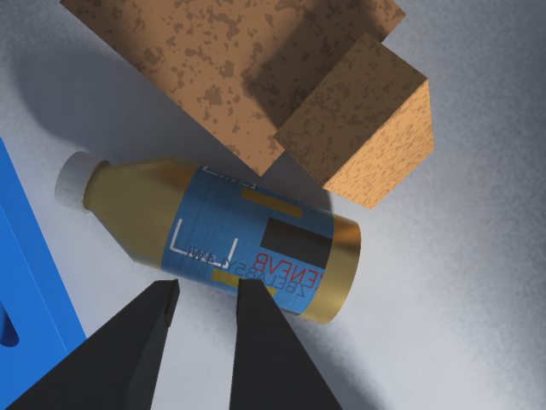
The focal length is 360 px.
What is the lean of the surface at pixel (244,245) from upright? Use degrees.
73
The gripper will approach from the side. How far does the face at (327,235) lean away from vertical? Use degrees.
36
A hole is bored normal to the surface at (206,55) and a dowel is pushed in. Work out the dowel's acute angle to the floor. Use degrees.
90
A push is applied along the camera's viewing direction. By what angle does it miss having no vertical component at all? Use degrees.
72
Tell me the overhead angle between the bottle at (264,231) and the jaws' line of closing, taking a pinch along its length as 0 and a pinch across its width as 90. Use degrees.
21
